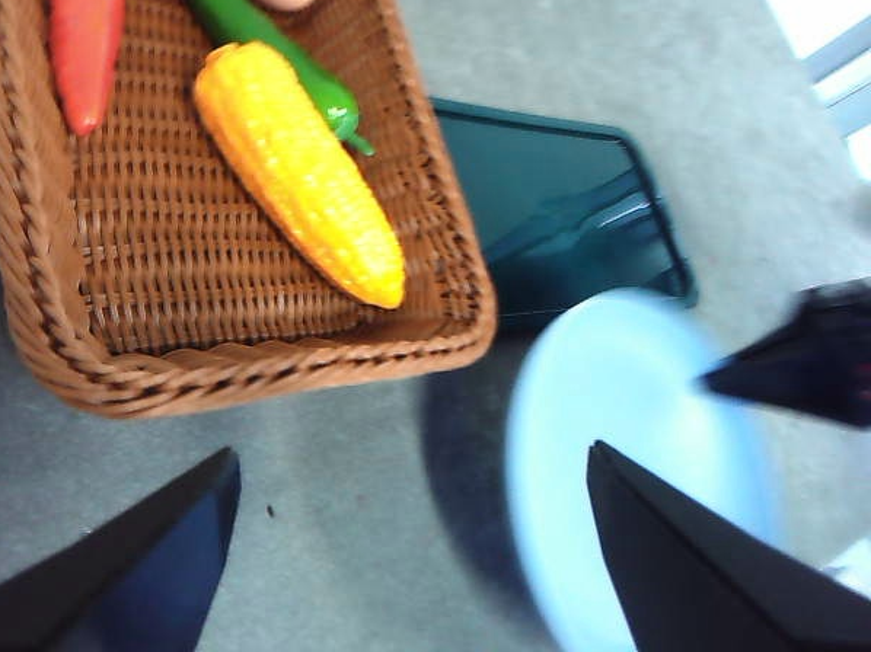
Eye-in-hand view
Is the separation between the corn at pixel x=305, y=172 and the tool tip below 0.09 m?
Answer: no
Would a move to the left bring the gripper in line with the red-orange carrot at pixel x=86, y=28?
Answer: yes
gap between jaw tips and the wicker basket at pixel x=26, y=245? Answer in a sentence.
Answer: From the end effector fingertips to the wicker basket at pixel x=26, y=245 it is 16 cm.
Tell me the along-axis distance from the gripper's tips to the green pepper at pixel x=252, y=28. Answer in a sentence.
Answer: The forward distance from the fingertips along the gripper's axis to the green pepper at pixel x=252, y=28 is 26 cm.
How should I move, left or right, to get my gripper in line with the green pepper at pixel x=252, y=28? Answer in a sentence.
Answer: For alignment with the green pepper at pixel x=252, y=28, the direction of travel is left.
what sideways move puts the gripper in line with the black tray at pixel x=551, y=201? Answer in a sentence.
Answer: The lateral offset of the black tray at pixel x=551, y=201 from the gripper fingertips is 10 cm to the right.
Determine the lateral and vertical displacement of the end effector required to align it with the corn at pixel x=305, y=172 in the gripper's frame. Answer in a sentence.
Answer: The sideways and vertical offset from the gripper's axis to the corn at pixel x=305, y=172 is 5 cm to the left and 2 cm up.
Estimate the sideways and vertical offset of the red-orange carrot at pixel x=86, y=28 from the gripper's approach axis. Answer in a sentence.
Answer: The sideways and vertical offset from the gripper's axis to the red-orange carrot at pixel x=86, y=28 is 14 cm to the left and 8 cm up.
